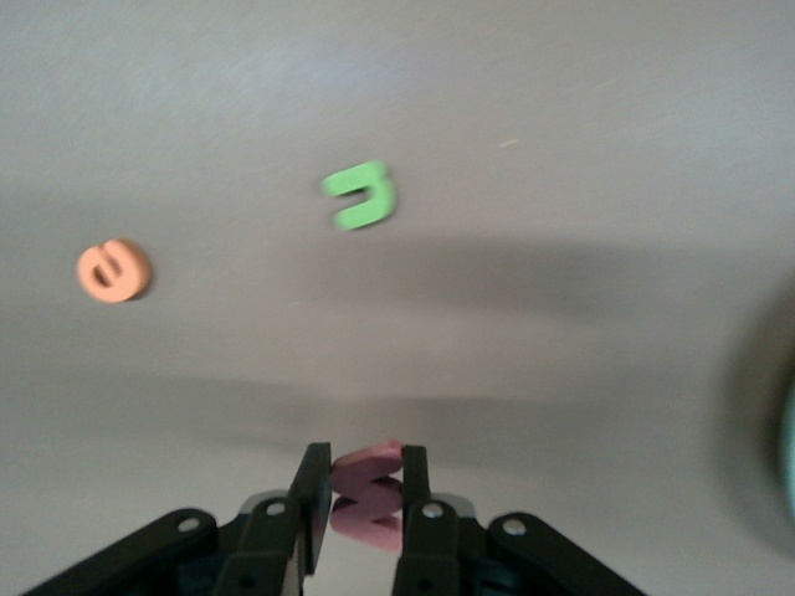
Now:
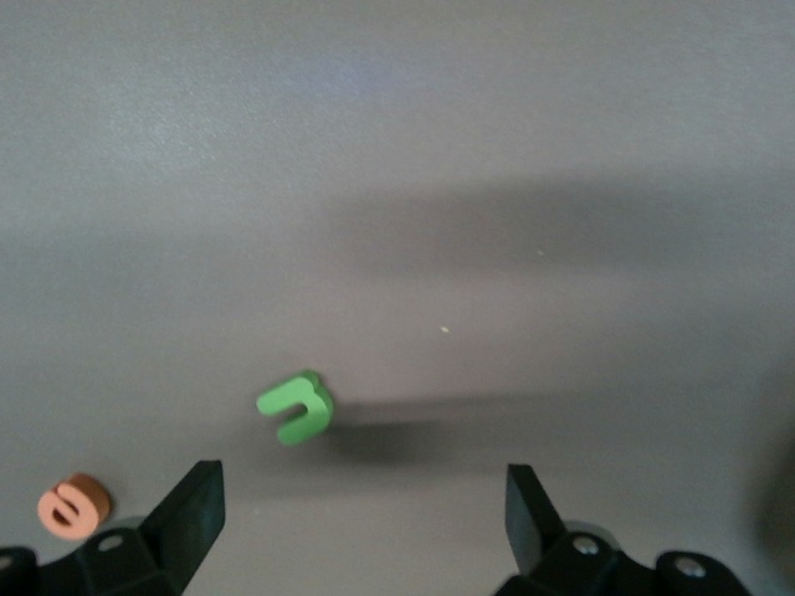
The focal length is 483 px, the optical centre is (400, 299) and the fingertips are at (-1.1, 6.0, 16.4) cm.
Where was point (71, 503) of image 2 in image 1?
[114, 262]
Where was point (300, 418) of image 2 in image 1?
[362, 204]
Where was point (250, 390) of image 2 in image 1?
[315, 175]
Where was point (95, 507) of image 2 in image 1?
[137, 269]
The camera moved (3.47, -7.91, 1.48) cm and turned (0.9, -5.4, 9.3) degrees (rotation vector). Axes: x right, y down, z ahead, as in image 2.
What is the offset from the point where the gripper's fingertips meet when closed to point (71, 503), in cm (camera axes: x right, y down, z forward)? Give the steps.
Match in image 1: (114, 262)
Lens distortion: small
Without the rotation = (114, 262) rotated by (-0.9, 5.4, -9.3) degrees = (171, 312)
Shift in y = 312 - 503 = -191 px
Pixels from centre = 312 - 299 = 13 px
Depth = (focal length × move down - pixels from centre × move ahead) / shift = (483 × (-7.91) - 13 × 1.48) / (-191) = (-3820.53 - 19.24) / (-191) = -3839.77 / (-191) = 20.1 cm
Right of the camera ≈ -13.9 cm
Down from the camera ≈ 8.6 cm
From the fingertips = (right, down, depth) - fingertips = (-13.9, 8.6, 20.1) - (-1.1, 6.0, 16.4) = (-12.8, 2.6, 3.7) cm
Between the fingers? no
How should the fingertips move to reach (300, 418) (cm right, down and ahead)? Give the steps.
Match in image 1: (362, 204)
Lens distortion: small
Without the rotation = (362, 204) rotated by (-0.9, 5.4, -9.3) degrees = (393, 216)
Shift in y = 216 - 418 = -202 px
Pixels from centre = 216 - 299 = -83 px
Depth = (focal length × move down - pixels from centre × move ahead) / shift = (483 × (-7.91) - (-83) × 1.48) / (-202) = (-3820.53 - (-122.84)) / (-202) = -3697.69 / (-202) = 18.3 cm
Right of the camera = (x - centre x) × depth / focal length = (300 - 400) × 18.3 / 483 = -3.8 cm
Down from the camera = (y - centre y) × depth / focal length = (418 - 299) × 18.3 / 483 = 4.5 cm
From the fingertips = (right, down, depth) - fingertips = (-3.8, 4.5, 18.3) - (-1.1, 6.0, 16.4) = (-2.7, -1.5, 1.9) cm
Between the fingers? no
